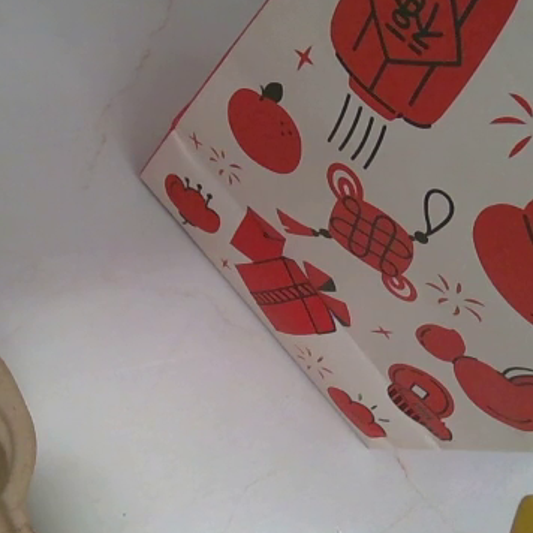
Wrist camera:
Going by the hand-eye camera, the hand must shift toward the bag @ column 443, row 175 up.
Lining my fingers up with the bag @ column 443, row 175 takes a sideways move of seven centimetres right.
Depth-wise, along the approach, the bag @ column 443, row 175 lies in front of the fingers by eleven centimetres.
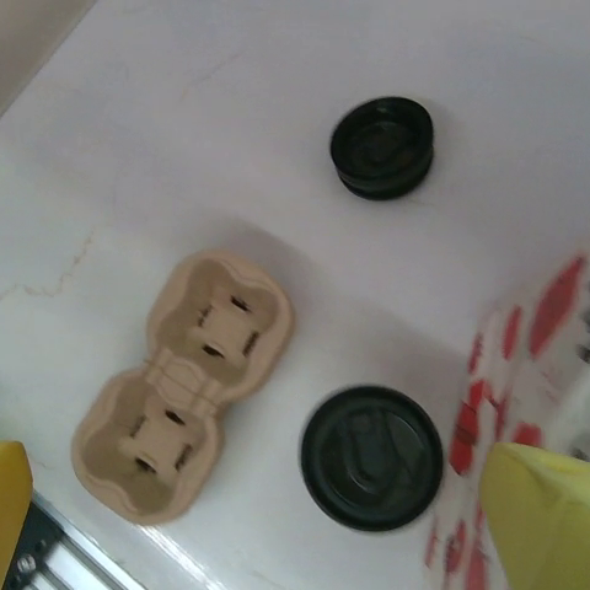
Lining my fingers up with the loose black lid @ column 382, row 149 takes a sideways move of twelve centimetres right.
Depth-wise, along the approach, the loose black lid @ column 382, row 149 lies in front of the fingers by thirty-nine centimetres.
